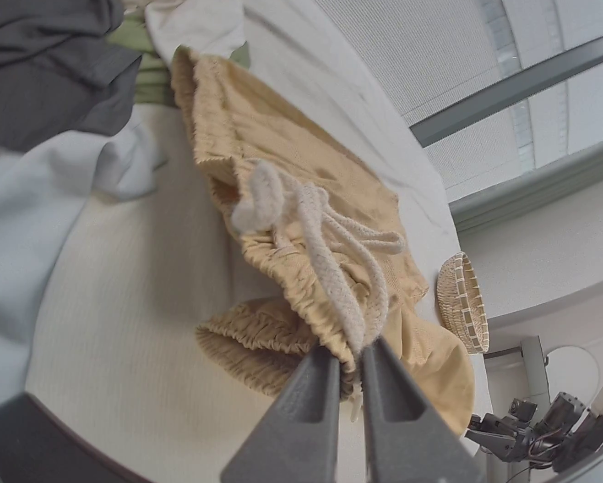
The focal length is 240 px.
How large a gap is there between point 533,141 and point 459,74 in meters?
0.763

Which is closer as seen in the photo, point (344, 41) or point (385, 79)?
point (344, 41)

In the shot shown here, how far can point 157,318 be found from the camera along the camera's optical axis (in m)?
0.138

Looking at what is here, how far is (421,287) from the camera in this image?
0.406 metres

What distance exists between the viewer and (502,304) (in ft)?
4.602

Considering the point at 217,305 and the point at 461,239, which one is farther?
the point at 461,239

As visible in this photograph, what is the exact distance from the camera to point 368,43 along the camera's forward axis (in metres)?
0.856

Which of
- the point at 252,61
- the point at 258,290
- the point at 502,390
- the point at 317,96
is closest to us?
the point at 258,290

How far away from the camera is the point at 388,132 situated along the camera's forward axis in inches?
25.32

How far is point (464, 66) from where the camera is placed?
84.5 centimetres

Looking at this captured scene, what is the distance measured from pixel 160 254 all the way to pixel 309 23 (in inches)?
26.14

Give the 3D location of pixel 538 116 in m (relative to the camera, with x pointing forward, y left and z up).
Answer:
(0.863, -1.429, 0.734)

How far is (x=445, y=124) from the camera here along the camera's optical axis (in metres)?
1.065

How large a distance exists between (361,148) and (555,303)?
7.047 feet

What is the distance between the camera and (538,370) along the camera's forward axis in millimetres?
1237

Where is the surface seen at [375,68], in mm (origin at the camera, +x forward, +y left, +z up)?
(964, -348, 875)

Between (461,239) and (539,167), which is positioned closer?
(539,167)

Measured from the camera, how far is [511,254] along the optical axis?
144.5 cm

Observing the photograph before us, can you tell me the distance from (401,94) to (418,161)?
0.501 m

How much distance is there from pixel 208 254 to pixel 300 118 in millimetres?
210

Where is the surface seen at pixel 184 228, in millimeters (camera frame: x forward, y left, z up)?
(166, 84, 8)

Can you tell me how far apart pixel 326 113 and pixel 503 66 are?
1.313 metres

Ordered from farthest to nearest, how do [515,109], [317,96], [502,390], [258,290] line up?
[502,390] > [515,109] > [317,96] > [258,290]
